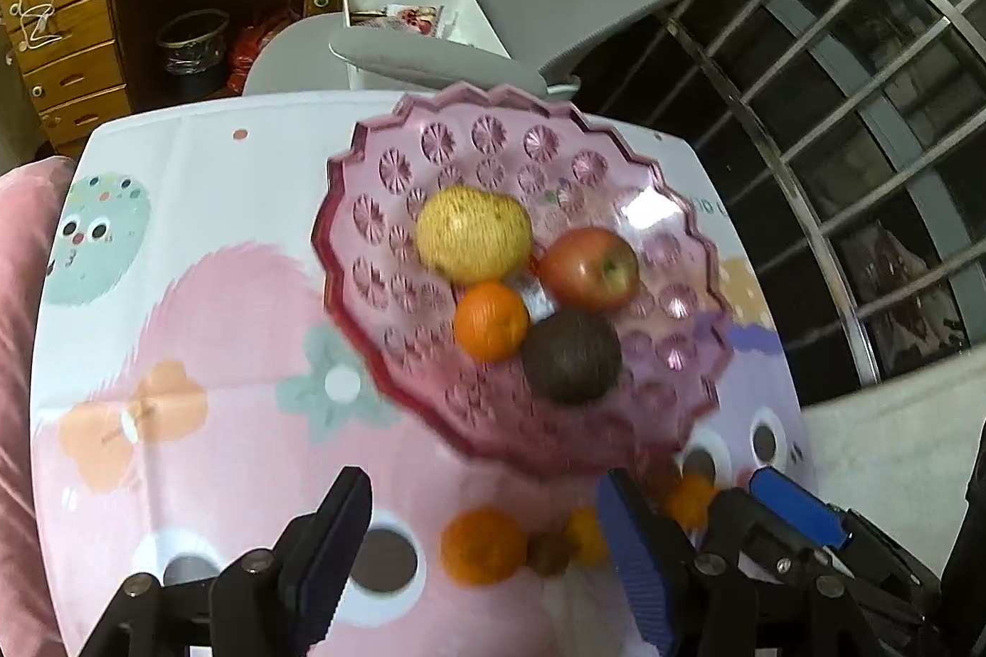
<question>If each were laid down on its own shelf, which would need the shorter shelf, the pink dish at pixel (570,170) or the avocado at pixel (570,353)?</question>
<answer>the avocado</answer>
<question>If a robot planned a grasp for the pink dish at pixel (570,170) assuming it was the size of the avocado, would it overestimate or underestimate the object's width?</question>
<answer>underestimate</answer>
